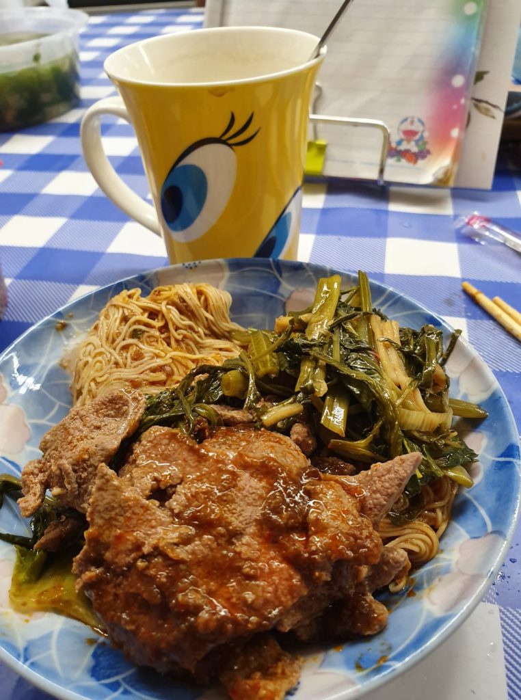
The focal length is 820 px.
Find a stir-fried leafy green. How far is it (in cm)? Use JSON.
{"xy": [338, 386], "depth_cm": 32.6}
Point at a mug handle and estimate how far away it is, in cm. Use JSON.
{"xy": [105, 166], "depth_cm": 41.8}
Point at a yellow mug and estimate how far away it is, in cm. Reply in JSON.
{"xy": [213, 138], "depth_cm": 35.7}
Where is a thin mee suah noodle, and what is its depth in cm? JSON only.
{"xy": [154, 340], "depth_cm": 39.0}
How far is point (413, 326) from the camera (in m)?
0.364
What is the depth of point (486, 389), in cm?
33.0
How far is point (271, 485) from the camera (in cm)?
28.6
